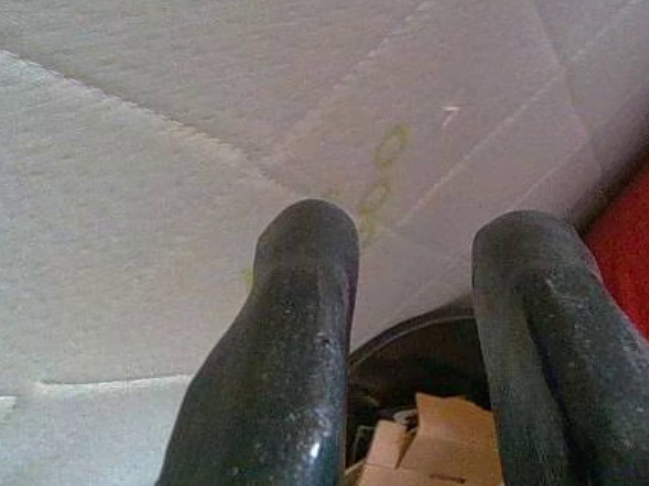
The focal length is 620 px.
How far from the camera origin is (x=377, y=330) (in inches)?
14.70

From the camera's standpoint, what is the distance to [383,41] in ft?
0.564

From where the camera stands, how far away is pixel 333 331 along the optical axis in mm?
69

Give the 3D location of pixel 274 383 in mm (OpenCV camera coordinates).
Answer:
(-5, 14, 61)

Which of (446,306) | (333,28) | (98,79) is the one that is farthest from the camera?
(446,306)

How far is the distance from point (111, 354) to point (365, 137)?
0.390 feet

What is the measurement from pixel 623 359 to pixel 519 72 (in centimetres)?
18.6

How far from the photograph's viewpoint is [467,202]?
0.952ft

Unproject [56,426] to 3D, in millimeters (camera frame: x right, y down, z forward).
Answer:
(-103, 71, 248)

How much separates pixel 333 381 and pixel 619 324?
0.105 feet

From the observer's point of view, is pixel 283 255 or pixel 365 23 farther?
pixel 365 23

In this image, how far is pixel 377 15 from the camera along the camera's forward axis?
0.533 ft

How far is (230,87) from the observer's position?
0.508ft

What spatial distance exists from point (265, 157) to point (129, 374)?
114mm

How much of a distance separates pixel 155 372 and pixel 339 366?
0.680ft

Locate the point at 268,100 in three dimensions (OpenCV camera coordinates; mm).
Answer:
(-15, -38, 166)

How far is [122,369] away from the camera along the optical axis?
24.1 cm

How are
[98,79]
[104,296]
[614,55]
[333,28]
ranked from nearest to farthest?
[98,79] → [333,28] → [104,296] → [614,55]

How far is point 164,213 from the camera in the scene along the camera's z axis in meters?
0.181

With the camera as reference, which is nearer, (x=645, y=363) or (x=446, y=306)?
(x=645, y=363)

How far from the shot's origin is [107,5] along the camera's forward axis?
4.78 inches

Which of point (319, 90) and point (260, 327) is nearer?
point (260, 327)
